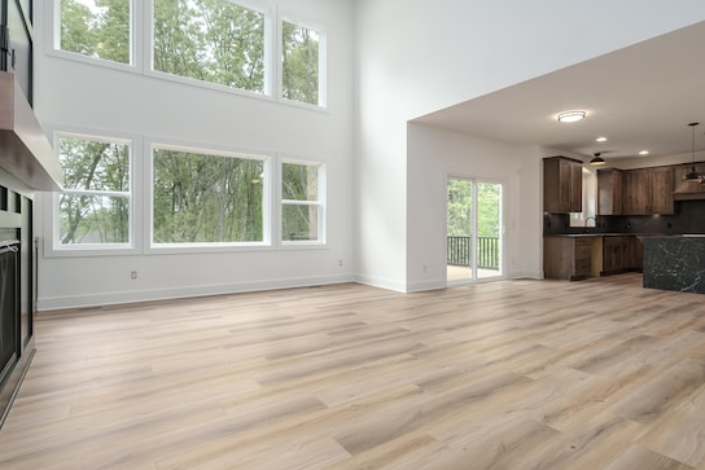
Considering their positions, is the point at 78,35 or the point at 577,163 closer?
the point at 78,35

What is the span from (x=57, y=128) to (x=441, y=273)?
18.5 ft

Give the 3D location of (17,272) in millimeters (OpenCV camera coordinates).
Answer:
(-2079, 233, 2336)

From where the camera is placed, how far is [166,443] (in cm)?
176

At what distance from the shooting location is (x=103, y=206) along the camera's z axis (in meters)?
4.81

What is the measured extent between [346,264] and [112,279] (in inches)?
142

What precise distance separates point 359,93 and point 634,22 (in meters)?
4.22

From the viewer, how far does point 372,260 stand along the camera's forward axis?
6542 millimetres

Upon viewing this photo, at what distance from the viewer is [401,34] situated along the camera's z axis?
235 inches

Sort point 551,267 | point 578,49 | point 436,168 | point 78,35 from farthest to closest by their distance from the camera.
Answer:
point 551,267, point 436,168, point 78,35, point 578,49

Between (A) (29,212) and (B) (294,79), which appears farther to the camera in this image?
(B) (294,79)

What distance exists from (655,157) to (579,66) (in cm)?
678

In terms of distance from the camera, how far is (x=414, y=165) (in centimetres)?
594

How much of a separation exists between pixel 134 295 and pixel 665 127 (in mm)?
8444

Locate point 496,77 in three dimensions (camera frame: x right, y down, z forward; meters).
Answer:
(1.73, -1.89, 4.54)

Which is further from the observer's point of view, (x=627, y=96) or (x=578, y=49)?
(x=627, y=96)

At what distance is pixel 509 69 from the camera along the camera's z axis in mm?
4404

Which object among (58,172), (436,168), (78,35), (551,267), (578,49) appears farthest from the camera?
(551,267)

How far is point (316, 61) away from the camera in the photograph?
670 centimetres

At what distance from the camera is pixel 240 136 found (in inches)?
226

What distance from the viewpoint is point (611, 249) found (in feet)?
27.8

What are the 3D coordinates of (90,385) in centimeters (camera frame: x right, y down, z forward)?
(-167, 96, 240)

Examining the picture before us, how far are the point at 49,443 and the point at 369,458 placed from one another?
1.48 m
